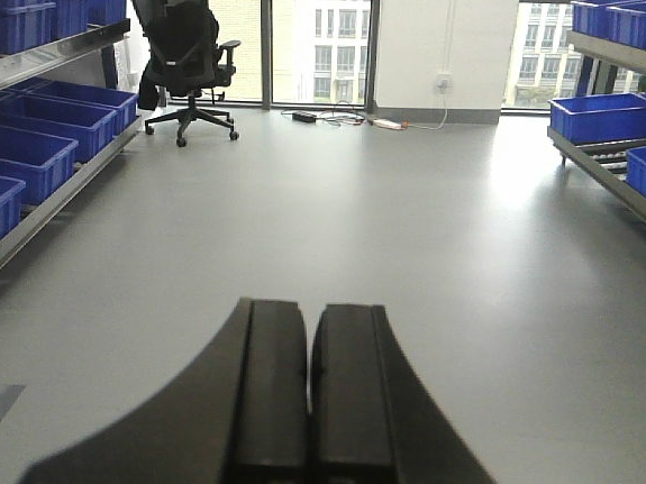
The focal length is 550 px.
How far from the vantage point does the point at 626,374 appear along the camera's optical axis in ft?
5.320

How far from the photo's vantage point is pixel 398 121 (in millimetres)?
4134

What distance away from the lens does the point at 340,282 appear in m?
2.003

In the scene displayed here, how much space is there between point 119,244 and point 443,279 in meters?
1.265

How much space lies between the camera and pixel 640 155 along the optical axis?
92.04 inches

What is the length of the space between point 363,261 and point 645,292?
983mm

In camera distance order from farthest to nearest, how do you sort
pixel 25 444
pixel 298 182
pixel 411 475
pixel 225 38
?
pixel 225 38 > pixel 298 182 > pixel 25 444 > pixel 411 475

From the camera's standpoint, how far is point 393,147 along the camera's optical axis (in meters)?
3.474

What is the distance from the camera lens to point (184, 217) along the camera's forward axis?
2459 millimetres

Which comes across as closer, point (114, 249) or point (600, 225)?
point (114, 249)

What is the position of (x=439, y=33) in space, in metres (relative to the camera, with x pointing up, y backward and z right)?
(1.467, -3.888, 0.822)

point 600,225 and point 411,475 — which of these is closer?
point 411,475

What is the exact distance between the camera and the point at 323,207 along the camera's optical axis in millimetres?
2607

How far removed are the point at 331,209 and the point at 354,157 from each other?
0.789m

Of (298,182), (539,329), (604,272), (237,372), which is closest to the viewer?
(237,372)

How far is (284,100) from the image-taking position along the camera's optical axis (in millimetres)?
4362

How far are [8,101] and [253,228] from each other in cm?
132.1

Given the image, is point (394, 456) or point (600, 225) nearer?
point (394, 456)

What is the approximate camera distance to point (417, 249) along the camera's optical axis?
2.255 metres

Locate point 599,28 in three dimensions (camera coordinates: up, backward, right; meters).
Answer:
(1.021, -2.685, 1.317)

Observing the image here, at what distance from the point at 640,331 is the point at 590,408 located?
0.462m

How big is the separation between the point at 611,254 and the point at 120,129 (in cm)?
235.9

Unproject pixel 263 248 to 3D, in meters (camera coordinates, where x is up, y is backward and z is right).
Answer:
(-0.027, -2.216, -0.234)
